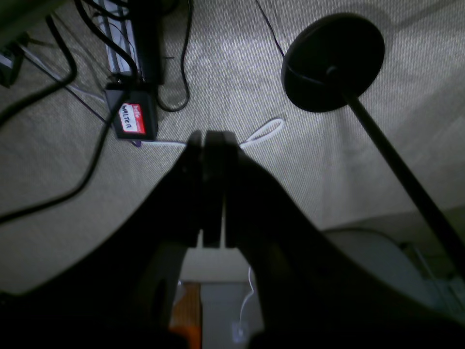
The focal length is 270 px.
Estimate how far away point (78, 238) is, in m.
1.119
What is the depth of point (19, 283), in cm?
143.3
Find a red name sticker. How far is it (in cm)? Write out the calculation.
Position in the image: (131, 115)
Endpoints: (128, 103), (133, 133)
Apparent size = √((133 − 128)² + (133 − 103)²) = 30 px
True size ≈ 7.0 cm
Depth = focal length × true size / apparent size = 270 × 7.0 / 30 = 63.0 cm
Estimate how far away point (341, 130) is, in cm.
74.4
